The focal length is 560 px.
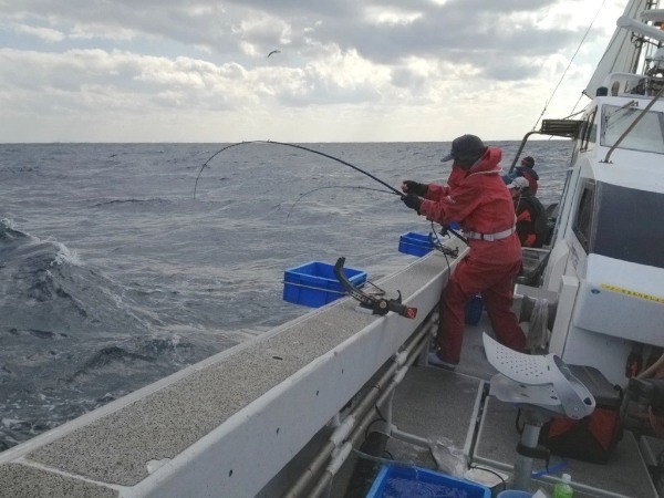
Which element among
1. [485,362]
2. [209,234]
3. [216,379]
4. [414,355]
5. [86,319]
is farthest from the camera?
[209,234]

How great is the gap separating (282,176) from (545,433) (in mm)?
41143

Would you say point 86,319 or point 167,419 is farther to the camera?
point 86,319

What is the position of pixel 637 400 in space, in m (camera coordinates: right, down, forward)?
(1.62, 0.80, 2.96)

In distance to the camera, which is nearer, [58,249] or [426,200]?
[426,200]

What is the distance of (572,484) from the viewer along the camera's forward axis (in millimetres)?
3090

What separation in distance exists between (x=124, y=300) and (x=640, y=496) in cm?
773

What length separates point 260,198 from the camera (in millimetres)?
26562

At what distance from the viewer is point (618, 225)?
12.2 feet

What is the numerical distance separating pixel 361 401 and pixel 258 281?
26.2ft

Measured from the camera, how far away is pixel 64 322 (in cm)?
755

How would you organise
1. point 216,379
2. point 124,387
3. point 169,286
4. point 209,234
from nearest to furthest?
point 216,379 → point 124,387 → point 169,286 → point 209,234

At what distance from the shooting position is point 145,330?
759 cm

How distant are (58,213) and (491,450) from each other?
19.7 meters

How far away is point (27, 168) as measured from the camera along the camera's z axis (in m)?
45.5

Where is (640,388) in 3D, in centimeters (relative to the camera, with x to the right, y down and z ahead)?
(160, 73, 289)

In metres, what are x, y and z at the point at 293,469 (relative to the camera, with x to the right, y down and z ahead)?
(-0.17, 0.97, 2.44)

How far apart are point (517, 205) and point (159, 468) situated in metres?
7.27

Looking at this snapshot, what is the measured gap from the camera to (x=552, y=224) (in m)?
9.24

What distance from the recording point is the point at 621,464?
3.37 meters

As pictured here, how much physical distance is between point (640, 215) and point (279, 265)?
29.9ft

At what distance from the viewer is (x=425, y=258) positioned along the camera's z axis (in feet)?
17.4

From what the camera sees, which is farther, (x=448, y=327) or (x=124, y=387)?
(x=124, y=387)
